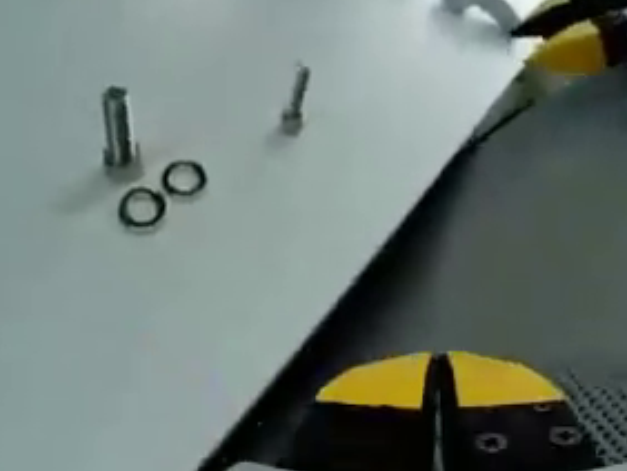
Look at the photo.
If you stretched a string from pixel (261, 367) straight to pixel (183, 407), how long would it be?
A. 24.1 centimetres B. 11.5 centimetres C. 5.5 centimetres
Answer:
C. 5.5 centimetres
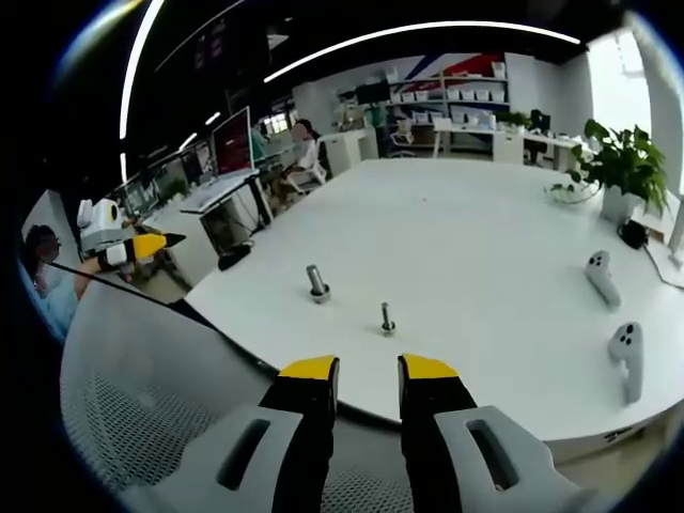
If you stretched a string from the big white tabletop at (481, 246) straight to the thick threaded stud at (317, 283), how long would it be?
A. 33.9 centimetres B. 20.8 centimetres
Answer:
A. 33.9 centimetres
